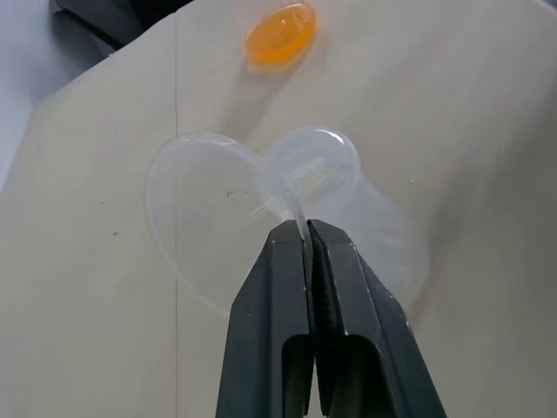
Q1. Can you tell how far the surface at (x=297, y=25) is from the camera, in cm? Tell me briefly.
A1. I'd estimate 41.2 centimetres.

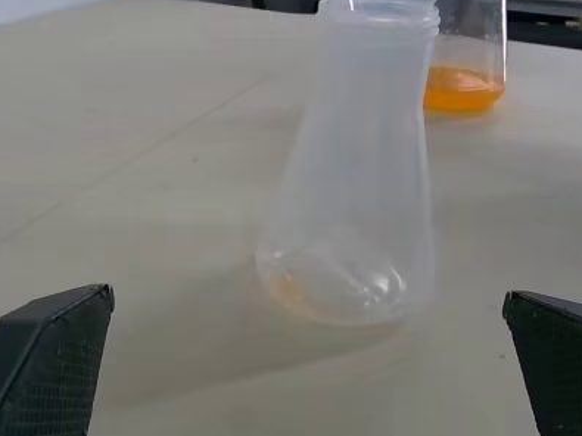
Q2. Can you tell how far the surface at (x=417, y=16) is from the camera, in cm? Tell me briefly.
A2. I'd estimate 19.6 centimetres.

